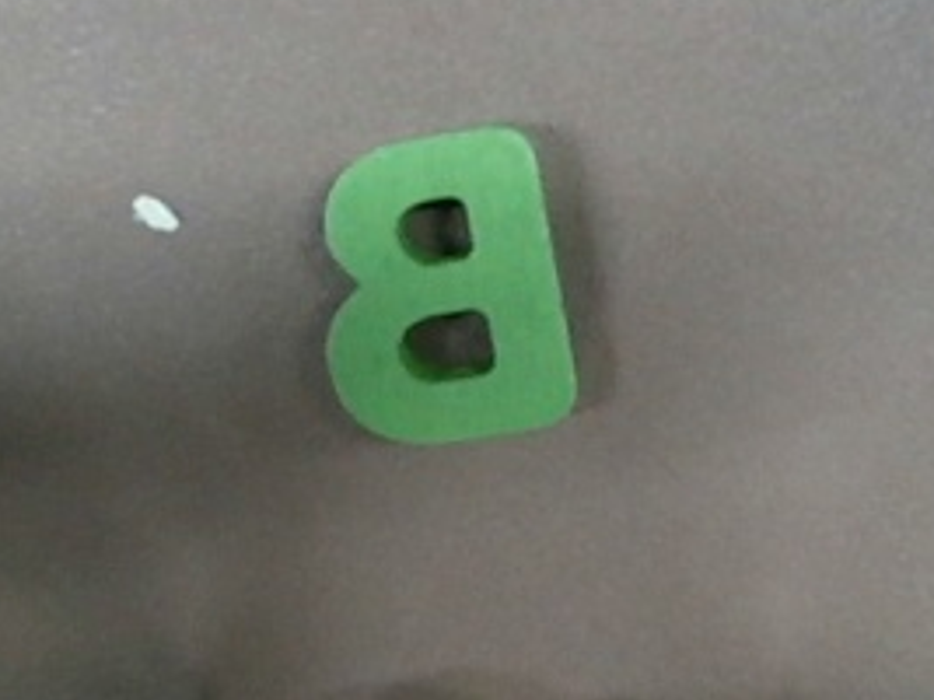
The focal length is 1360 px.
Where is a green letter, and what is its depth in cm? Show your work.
Position in the image: (453, 348)
Endpoints: (412, 140), (465, 440)
Apparent size = sqrt((465 - 412)^2 + (440 - 140)^2) = 305 px
Real size ≈ 3.1 cm
Distance from the camera = focal length * real size / apparent size = 1360 * 3.1 / 305 = 13.8 cm
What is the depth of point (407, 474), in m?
0.15
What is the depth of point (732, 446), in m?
0.15
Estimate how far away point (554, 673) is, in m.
0.15
